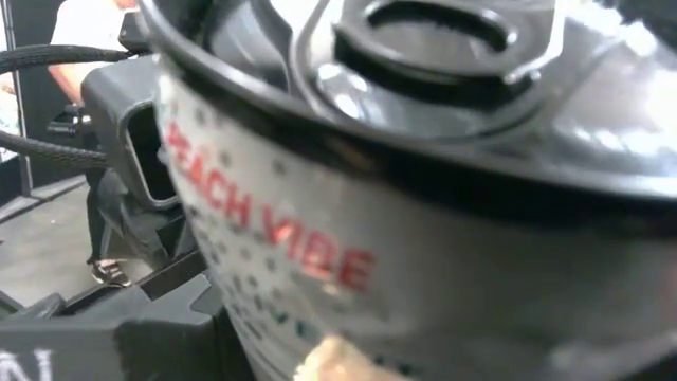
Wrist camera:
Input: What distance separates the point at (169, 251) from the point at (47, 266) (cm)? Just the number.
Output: 248.3
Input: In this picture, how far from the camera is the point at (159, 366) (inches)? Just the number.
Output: 1.6
